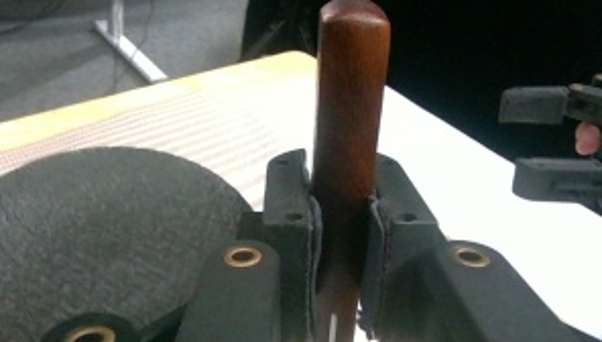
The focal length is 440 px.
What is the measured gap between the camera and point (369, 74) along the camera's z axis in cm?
8.0

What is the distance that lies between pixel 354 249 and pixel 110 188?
0.298 meters

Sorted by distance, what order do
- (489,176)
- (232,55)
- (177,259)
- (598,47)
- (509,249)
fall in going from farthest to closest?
(232,55)
(598,47)
(489,176)
(509,249)
(177,259)

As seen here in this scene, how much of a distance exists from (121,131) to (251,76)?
0.736ft

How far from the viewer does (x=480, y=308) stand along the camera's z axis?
0.200 ft

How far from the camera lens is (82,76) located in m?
1.554

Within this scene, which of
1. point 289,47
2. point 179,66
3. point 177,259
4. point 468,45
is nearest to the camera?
point 177,259

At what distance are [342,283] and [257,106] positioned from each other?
1.426 feet

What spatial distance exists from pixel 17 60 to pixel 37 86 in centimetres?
19.0

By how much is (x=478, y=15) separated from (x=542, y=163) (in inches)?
33.37

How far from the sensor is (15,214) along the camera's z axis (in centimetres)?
29.9

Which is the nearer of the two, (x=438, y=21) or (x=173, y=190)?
(x=173, y=190)

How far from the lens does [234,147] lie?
44.3cm

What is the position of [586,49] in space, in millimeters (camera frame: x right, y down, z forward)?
(531, -226, 833)

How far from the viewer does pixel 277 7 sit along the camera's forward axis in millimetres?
1552

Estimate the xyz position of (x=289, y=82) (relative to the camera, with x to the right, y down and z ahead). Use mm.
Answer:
(-16, -123, 614)

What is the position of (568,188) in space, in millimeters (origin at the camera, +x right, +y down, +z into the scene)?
(141, 9, 237)

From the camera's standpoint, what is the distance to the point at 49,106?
4.556 ft

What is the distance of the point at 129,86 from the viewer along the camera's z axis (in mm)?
1575

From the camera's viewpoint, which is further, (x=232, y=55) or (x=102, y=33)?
(x=232, y=55)

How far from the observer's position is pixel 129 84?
1.584 metres

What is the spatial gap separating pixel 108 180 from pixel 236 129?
15.6 centimetres

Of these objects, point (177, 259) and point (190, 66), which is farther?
point (190, 66)
